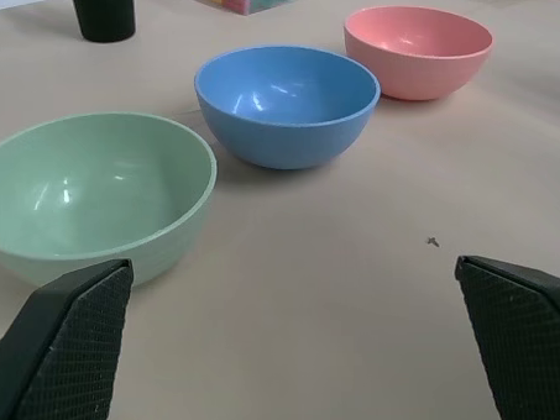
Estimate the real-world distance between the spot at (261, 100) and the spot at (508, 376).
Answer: 35.0 cm.
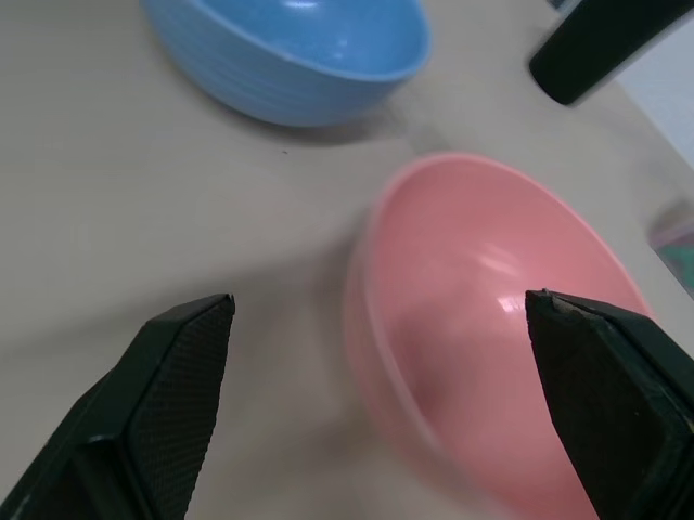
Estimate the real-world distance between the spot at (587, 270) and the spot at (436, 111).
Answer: 15.4 cm.
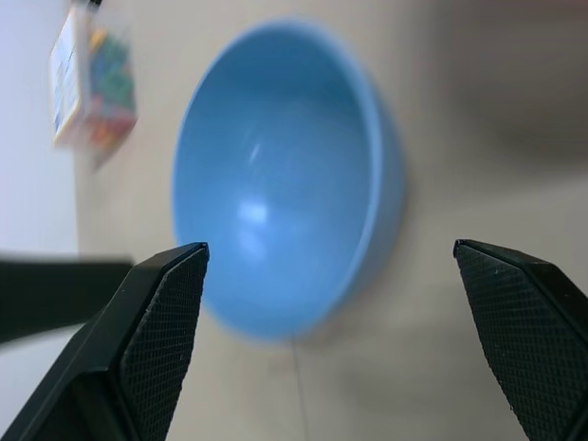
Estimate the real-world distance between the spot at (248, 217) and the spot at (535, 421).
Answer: 17.9 cm.
